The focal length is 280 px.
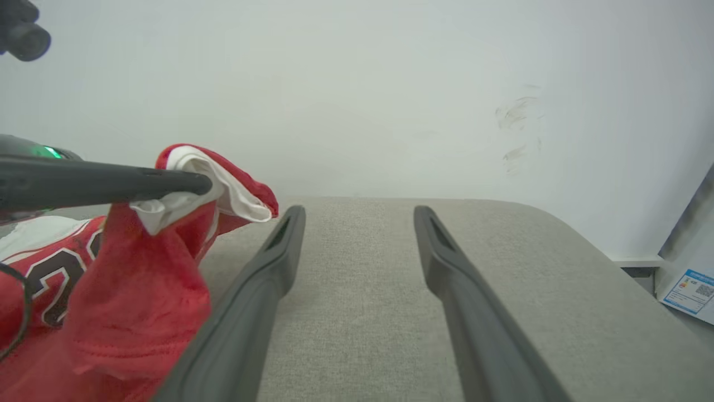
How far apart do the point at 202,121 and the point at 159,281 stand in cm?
53.3

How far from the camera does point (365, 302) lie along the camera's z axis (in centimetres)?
25.0

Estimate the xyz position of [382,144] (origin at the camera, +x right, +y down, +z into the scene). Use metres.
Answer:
(0.062, -0.118, 0.607)

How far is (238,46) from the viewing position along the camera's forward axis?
0.526m

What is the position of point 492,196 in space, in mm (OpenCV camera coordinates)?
(334, -4, 657)

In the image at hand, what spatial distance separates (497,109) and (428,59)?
7.15 inches

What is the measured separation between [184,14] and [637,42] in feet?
2.902

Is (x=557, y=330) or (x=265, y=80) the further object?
(x=265, y=80)

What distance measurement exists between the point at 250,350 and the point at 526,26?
664 millimetres

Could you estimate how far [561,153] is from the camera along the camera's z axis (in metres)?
0.605

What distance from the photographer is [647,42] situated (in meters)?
0.501

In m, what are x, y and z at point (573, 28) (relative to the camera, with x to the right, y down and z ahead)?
(0.418, -0.324, 0.498)

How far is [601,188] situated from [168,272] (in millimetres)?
863

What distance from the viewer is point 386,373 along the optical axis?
0.641 ft

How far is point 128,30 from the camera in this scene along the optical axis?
1.688 feet

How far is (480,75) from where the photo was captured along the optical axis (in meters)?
0.539

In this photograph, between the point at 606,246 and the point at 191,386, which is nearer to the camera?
the point at 191,386

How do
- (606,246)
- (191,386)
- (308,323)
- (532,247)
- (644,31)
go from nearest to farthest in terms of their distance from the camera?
(191,386) < (308,323) < (532,247) < (644,31) < (606,246)

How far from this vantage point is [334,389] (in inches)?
7.27

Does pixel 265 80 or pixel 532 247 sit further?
pixel 265 80

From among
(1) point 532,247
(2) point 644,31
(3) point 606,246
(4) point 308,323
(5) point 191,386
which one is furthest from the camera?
(3) point 606,246

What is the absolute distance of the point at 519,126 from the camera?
0.582 meters

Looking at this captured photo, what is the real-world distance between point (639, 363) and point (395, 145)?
1.626 ft
